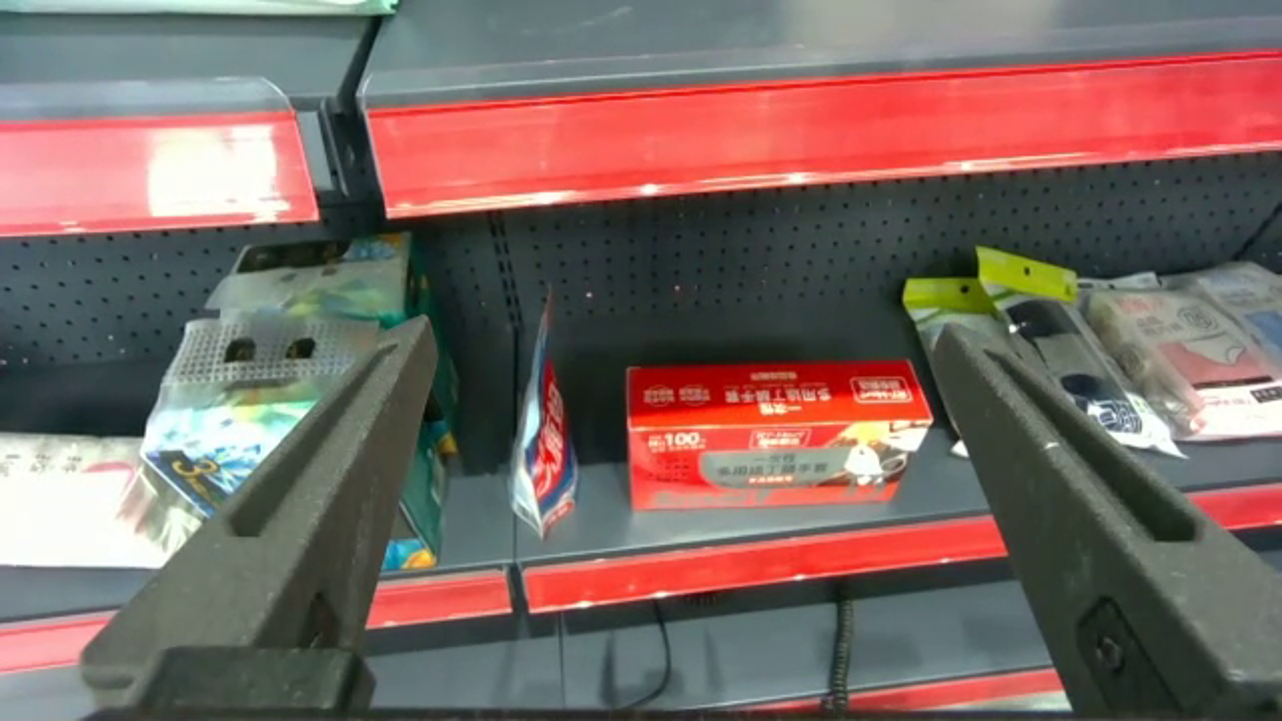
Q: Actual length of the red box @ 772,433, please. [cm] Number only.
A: 23.5
